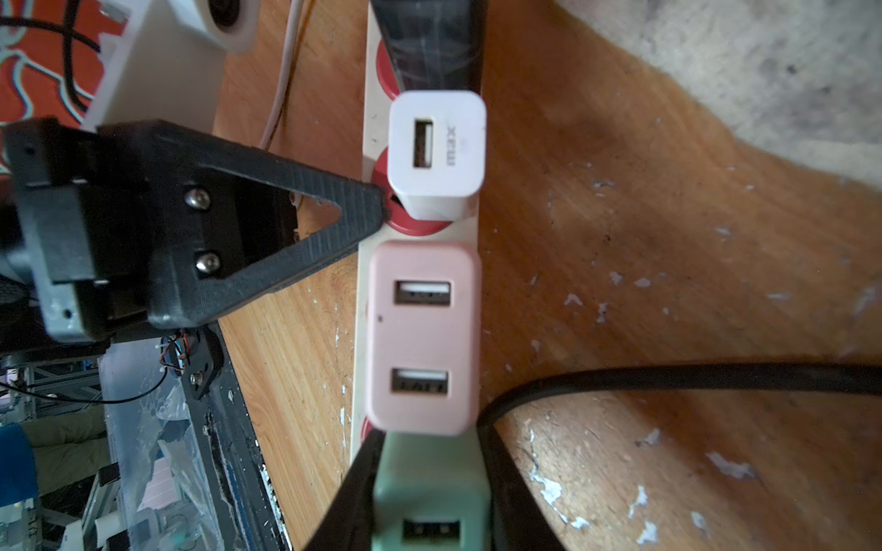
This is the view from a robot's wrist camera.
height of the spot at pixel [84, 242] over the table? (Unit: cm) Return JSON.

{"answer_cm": 11.4}

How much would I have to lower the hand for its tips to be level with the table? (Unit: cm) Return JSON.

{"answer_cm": 5.1}

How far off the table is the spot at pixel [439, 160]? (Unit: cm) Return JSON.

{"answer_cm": 7.3}

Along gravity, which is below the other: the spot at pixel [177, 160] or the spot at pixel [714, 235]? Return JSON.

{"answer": "spot at pixel [714, 235]"}

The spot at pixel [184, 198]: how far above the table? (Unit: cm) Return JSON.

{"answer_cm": 9.3}

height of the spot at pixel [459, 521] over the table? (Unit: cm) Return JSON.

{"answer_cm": 7.3}

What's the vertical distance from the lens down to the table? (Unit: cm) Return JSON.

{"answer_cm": 13.0}

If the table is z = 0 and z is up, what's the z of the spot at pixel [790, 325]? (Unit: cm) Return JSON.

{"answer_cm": 0.0}

